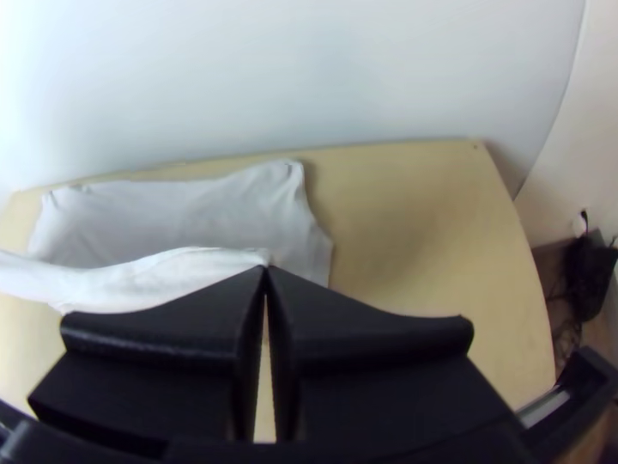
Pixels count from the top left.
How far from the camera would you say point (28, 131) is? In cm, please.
39.1 centimetres

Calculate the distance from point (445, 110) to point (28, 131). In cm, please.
85.4 centimetres

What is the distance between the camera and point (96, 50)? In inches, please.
11.8 inches

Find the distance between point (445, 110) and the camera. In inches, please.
17.9 inches

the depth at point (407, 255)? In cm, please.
36.4 centimetres

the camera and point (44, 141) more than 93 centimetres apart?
no

